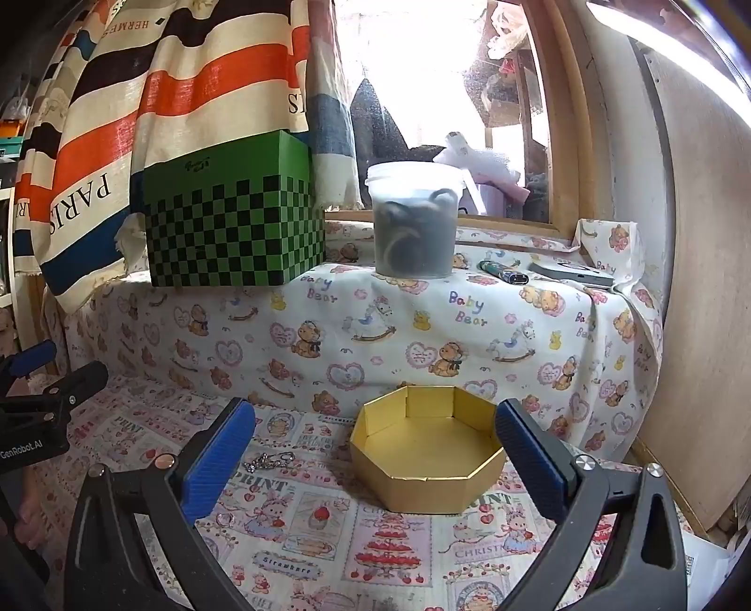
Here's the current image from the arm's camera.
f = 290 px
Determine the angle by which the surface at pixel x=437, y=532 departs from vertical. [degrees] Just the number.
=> 90
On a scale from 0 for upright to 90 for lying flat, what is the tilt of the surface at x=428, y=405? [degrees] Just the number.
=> 1
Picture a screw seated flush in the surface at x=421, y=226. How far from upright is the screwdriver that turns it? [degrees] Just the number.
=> 83
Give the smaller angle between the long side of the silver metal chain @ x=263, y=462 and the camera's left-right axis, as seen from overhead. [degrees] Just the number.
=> 21
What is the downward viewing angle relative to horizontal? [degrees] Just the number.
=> 15
